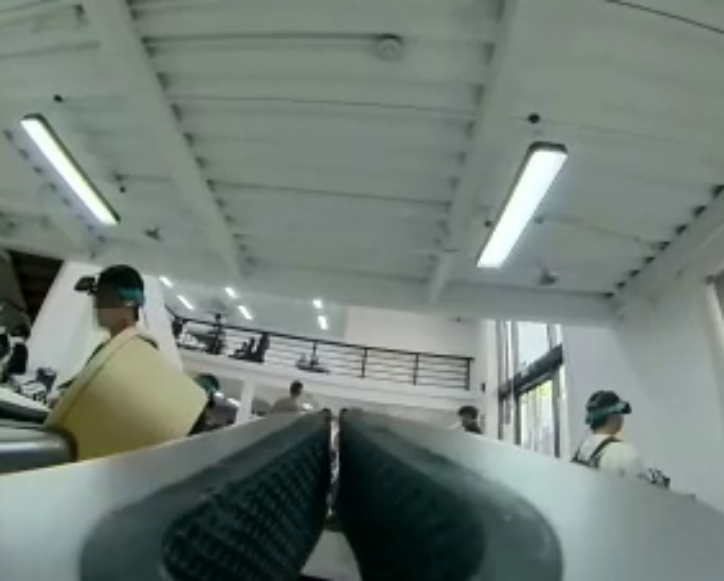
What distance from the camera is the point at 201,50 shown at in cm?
186.6

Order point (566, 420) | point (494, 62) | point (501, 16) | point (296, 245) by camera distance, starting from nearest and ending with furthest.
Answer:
point (501, 16) → point (494, 62) → point (296, 245) → point (566, 420)

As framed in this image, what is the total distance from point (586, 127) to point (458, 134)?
828 mm

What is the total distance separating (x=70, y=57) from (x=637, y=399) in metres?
5.607

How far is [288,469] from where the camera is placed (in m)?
0.095

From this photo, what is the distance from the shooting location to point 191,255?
13.247 feet

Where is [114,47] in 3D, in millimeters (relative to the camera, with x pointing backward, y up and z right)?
(-1702, 1369, -1457)

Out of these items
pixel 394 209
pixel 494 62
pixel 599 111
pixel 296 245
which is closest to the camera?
pixel 494 62

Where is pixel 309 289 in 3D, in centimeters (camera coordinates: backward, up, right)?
(-411.2, 0.6, -55.7)

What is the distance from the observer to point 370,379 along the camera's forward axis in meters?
4.516

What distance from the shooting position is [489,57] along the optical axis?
179.4 cm

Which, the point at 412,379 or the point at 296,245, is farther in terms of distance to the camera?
the point at 412,379

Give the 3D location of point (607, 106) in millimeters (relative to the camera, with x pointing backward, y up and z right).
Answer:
(-1954, 1034, 1503)

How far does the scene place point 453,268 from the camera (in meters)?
3.860

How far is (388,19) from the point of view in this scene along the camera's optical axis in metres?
1.644

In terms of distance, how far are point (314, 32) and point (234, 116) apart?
890 mm

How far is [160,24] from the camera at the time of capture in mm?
1698

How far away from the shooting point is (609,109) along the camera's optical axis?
1970 mm

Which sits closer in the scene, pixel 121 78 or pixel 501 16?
pixel 501 16

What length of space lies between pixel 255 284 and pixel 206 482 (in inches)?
164.28

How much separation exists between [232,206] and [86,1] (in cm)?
206.8

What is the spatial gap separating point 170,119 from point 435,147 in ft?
6.099

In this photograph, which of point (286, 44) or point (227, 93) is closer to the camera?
point (286, 44)
